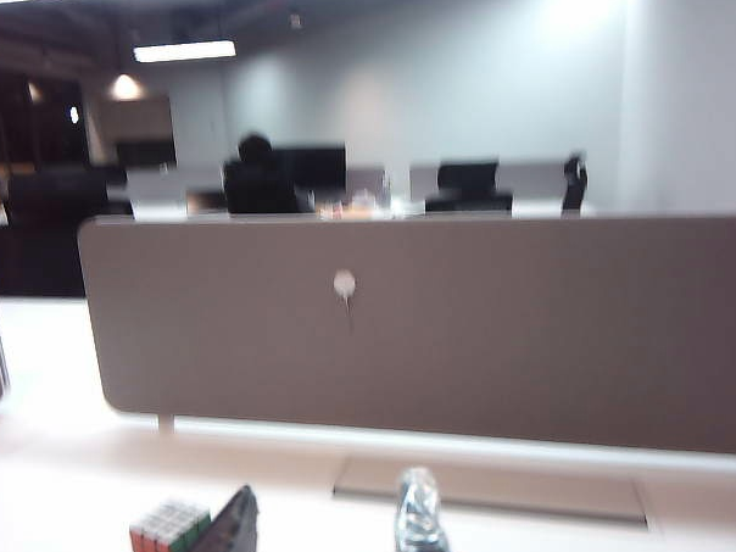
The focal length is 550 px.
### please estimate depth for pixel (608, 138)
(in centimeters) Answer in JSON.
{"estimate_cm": 400.2}

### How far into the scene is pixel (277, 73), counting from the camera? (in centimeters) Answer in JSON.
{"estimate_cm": 499.6}

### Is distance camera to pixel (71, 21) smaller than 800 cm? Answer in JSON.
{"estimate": true}

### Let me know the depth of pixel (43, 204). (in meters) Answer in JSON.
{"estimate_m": 2.371}

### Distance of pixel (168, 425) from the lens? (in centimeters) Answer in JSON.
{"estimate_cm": 90.3}

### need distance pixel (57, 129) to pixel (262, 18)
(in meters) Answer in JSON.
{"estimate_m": 2.206}

